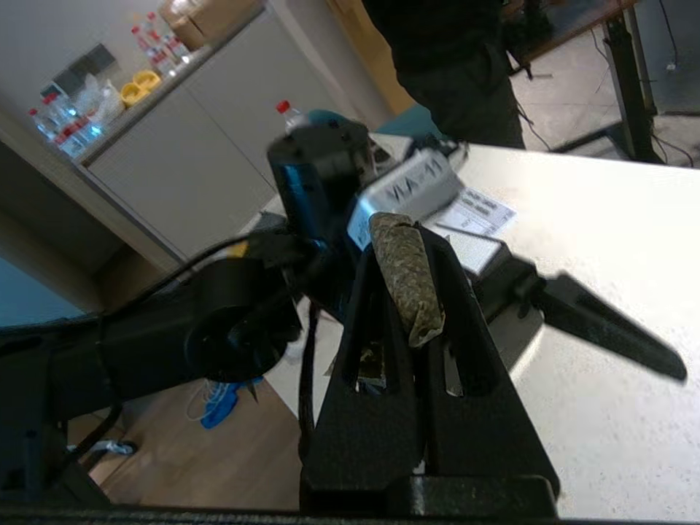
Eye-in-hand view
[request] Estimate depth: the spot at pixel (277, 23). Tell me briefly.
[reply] 2.32 m.
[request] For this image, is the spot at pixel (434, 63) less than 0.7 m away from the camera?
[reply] no
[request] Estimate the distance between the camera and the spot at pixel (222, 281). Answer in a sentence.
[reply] It's roughly 0.26 m from the lens.
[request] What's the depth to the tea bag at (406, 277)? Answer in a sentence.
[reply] It's about 0.10 m away.
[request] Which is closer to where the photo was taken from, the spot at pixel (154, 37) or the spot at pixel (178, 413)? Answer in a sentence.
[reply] The spot at pixel (154, 37) is nearer.
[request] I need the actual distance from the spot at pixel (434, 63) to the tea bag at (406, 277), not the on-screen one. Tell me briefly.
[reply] Estimated: 1.14 m.
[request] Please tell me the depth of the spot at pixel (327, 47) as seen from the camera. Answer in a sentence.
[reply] It's roughly 2.52 m from the lens.
